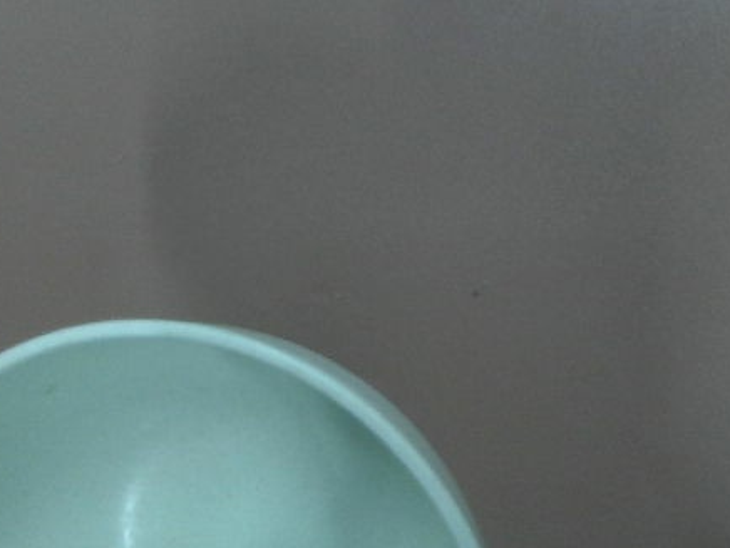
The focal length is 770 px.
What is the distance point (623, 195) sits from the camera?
27.1cm

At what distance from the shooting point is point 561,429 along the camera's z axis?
11.22 inches

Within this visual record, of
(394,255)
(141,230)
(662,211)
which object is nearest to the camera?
(662,211)

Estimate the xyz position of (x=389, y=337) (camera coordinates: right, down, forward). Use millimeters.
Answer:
(10, 25, 303)

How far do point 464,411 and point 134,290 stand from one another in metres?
0.147

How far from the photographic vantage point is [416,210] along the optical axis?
0.295 meters

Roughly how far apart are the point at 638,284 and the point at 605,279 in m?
0.012

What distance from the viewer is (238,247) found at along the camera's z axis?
31.9cm

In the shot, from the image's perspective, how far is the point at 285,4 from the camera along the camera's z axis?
30.4 centimetres

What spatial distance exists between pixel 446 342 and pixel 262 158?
0.104 metres

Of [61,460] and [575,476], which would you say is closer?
[61,460]

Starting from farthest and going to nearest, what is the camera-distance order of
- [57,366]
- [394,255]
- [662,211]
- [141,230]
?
[141,230], [394,255], [662,211], [57,366]

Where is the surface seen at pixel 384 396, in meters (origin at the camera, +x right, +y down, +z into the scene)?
(0.008, 0.048, 0.305)

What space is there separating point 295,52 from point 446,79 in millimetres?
62

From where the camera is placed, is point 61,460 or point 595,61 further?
point 595,61

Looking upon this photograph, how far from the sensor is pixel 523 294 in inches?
11.22

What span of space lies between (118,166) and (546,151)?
0.178 meters

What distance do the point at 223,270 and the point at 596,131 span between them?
0.517 ft

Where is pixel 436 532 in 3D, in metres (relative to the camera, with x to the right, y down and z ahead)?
(0.019, 0.066, 0.202)

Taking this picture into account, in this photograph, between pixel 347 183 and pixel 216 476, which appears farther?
pixel 347 183

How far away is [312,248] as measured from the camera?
30.9 centimetres

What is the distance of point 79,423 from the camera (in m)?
0.210

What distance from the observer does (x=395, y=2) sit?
0.952 feet
